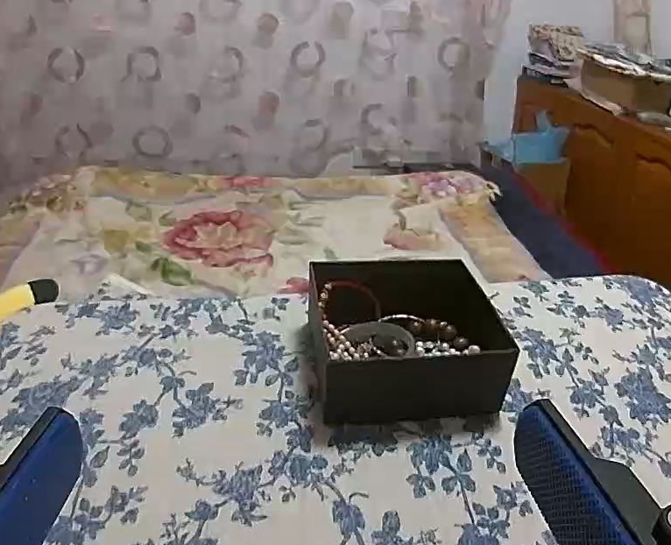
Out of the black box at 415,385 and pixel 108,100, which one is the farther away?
pixel 108,100
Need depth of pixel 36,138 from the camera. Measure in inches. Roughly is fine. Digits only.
76
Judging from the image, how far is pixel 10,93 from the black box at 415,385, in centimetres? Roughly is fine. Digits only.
215
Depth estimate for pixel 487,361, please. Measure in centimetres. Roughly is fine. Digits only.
33
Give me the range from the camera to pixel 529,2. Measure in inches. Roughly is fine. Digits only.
82
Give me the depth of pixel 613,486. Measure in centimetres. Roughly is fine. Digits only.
8
